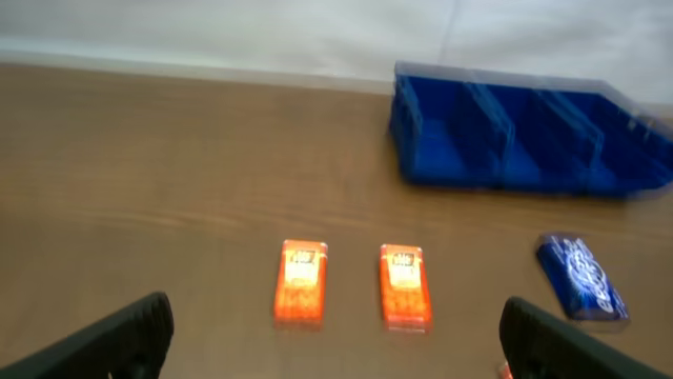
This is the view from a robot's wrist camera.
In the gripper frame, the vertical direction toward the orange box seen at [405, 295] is down.
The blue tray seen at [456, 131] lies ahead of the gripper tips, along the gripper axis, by 38.8 centimeters.
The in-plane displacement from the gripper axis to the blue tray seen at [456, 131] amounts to 14.8 centimeters to the right and 6.0 centimeters down.
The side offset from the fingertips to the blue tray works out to 14.8 centimeters to the right.
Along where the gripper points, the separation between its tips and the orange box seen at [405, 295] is 13.8 centimeters.
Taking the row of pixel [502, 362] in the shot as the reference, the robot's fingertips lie above it.
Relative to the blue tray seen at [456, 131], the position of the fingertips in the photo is lower.
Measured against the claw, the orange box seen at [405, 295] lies right.
